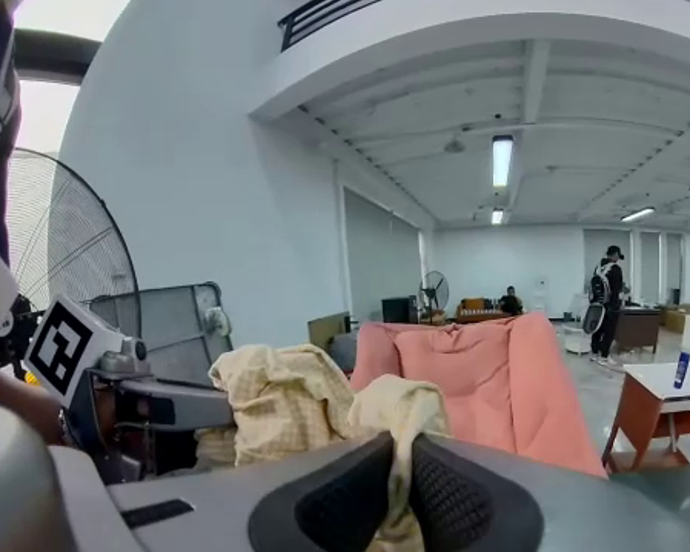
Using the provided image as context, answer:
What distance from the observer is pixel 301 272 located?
7.402 ft

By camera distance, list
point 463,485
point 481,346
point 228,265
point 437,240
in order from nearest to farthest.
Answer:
point 463,485
point 481,346
point 228,265
point 437,240

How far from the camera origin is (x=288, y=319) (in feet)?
6.760

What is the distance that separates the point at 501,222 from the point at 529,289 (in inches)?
70.86

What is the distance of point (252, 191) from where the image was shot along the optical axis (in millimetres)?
1853

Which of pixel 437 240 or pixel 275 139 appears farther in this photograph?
pixel 437 240

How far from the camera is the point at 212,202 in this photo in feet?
5.175

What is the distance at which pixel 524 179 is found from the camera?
307.5cm

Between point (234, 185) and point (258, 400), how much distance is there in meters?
1.902

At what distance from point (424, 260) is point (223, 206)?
475.9 centimetres

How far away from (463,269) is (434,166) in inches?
122.61

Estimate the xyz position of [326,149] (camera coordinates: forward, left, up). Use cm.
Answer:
(251.7, 23.9, 138.0)

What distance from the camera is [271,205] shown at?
2.008m

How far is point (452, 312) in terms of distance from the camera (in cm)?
555.4

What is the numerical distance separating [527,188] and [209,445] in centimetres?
497.3

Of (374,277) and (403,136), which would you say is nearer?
(403,136)

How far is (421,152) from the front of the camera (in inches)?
113.56

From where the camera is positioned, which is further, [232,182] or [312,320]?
[312,320]

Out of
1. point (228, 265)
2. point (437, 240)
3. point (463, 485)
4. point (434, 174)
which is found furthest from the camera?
point (437, 240)

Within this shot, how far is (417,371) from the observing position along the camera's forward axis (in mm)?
674

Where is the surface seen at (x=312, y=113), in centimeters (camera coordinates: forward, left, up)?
(222.3, 38.1, 163.7)

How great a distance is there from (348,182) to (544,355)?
115.76 inches

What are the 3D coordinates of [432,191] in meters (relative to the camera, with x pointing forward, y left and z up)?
(4.141, -1.578, 1.643)
